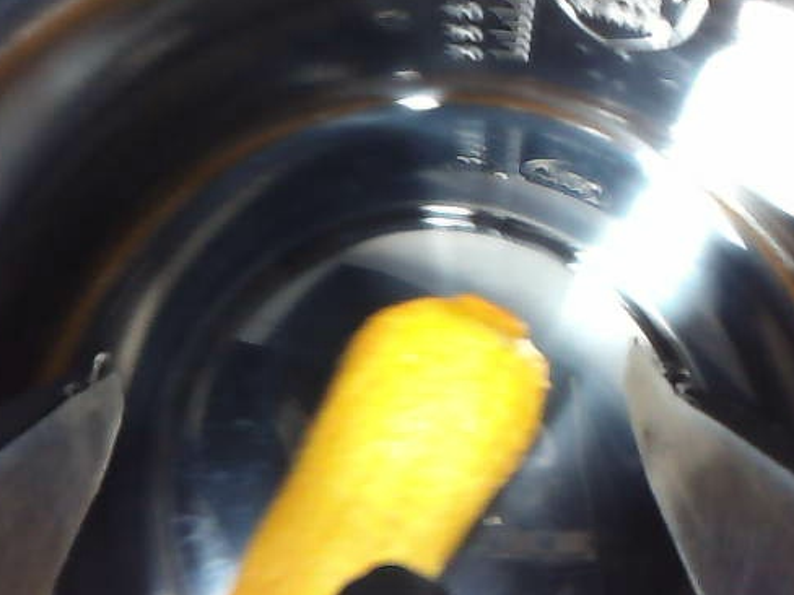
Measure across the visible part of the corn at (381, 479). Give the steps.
Actual size ≈ 3.7 cm
Endpoints: (302, 441), (473, 524)
Size in pixels = √((473 - 302)² + (524 - 441)²) = 190 px
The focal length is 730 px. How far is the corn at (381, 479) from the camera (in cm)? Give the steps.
Depth = focal length · actual size / size in pixels = 730 · 3.7 / 190 = 14.2 cm
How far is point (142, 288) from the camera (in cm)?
18.1
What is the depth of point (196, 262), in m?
0.189
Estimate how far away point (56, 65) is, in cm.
13.8
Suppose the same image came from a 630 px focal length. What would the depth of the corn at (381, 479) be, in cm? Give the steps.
Depth = focal length · actual size / size in pixels = 630 · 3.7 / 190 = 12.3 cm
